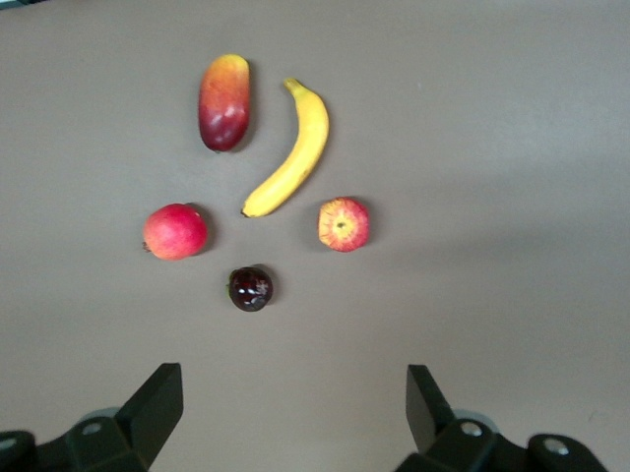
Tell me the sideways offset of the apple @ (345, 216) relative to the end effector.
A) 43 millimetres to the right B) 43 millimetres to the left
A) 43 millimetres to the right
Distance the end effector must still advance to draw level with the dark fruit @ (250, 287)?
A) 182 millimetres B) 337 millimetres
B) 337 millimetres
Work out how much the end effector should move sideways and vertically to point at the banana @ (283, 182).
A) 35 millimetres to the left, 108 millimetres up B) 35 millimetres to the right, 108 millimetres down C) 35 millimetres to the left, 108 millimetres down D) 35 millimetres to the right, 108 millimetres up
A) 35 millimetres to the left, 108 millimetres up
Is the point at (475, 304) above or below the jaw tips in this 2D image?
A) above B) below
A) above
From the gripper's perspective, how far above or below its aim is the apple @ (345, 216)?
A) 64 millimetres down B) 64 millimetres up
B) 64 millimetres up
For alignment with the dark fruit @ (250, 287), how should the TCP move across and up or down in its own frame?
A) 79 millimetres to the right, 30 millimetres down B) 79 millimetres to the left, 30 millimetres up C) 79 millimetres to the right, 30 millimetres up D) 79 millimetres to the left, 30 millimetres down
D) 79 millimetres to the left, 30 millimetres down
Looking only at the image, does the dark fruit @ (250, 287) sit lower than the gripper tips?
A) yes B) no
B) no
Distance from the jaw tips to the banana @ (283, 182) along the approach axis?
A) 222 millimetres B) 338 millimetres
B) 338 millimetres
